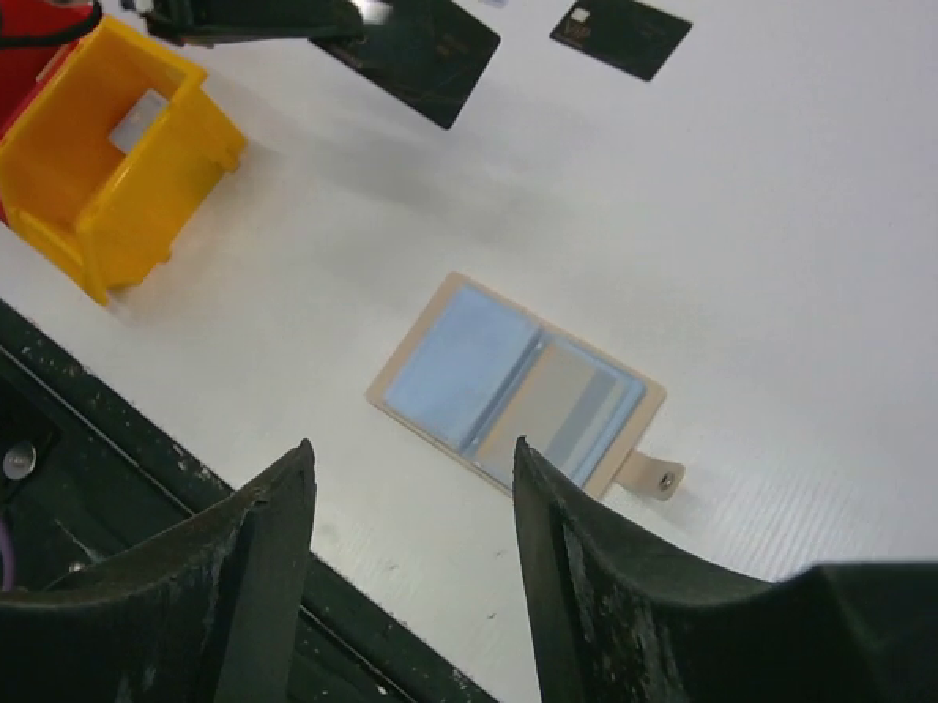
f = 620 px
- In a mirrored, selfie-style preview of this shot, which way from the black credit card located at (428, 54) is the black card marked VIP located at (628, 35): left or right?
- left
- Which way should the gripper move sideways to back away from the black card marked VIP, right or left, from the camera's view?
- left
